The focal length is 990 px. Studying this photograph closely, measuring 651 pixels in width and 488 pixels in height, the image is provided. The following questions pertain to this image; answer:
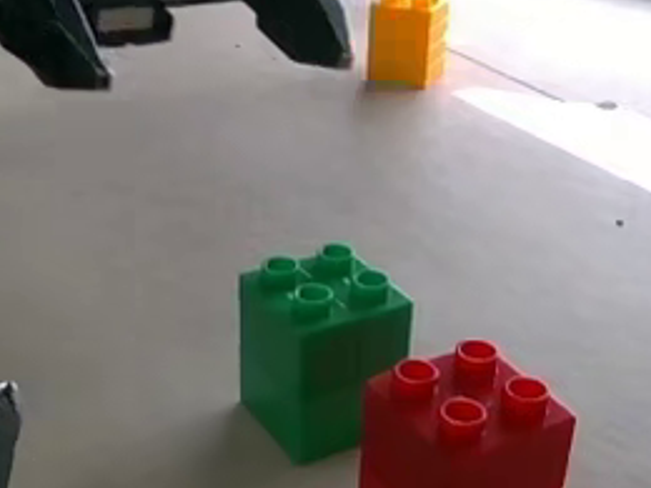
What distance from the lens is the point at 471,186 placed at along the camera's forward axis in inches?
14.64

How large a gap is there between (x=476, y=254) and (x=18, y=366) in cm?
14.8

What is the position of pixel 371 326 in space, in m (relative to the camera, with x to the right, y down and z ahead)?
(0.010, 0.019, 0.228)

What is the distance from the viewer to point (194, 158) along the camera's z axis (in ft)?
1.284

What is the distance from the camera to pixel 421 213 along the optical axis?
35.1 cm

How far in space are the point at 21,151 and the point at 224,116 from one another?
0.293ft

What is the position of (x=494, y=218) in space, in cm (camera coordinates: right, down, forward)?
(5.8, -0.8, 34.8)

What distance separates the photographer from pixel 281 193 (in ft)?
1.193

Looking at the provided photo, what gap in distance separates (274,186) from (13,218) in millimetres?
94

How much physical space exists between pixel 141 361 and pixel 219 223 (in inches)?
3.25

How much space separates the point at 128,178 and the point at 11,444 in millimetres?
283

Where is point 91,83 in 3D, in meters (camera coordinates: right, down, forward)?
(-0.061, -0.041, 0.258)

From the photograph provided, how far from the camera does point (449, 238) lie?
0.333 meters

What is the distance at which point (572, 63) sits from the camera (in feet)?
1.655

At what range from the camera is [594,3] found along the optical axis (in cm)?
62.4

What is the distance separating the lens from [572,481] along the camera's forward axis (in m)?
0.229

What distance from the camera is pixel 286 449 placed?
0.237m

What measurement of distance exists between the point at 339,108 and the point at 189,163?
0.280ft
